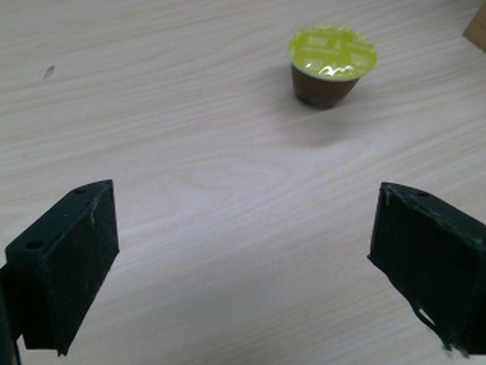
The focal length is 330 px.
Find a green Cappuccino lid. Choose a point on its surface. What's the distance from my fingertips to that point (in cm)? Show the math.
Where the fingertips would meet: pixel (243, 204), depth ~ 11.4 cm
Green Cappuccino lid: pixel (333, 53), depth ~ 19.9 cm
Forward = object depth - fingertip depth = 19.9 - 11.4 = 8.5 cm
Right of the fingertips ~ 6.2 cm
Down from the fingertips ~ -8.5 cm
Total distance = sqrt(forward**2 + right**2 + down**2) = sqrt(8.5**2 + 6.2**2 + (-8.5)**2) = 13.5 cm
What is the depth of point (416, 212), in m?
0.080
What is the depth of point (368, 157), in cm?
20.1
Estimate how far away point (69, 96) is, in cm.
24.0
